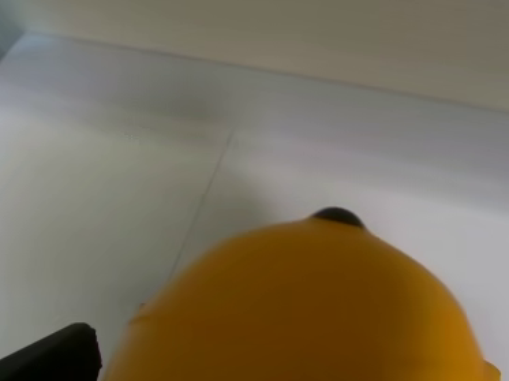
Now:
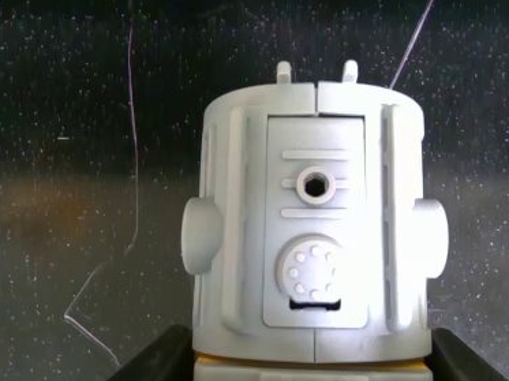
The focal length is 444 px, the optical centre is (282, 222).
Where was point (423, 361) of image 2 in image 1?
on the gripper
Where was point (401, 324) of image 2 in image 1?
moved
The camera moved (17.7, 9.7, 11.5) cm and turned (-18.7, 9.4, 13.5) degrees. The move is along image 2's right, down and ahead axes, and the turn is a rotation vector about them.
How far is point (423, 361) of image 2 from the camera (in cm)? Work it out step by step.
Match in image 1: it moves with the camera, so can't triangulate
Depth ≈ 8.0 cm
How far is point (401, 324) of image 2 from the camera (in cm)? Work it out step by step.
Match in image 1: it moved, so can't triangulate
Depth ≈ 7.4 cm
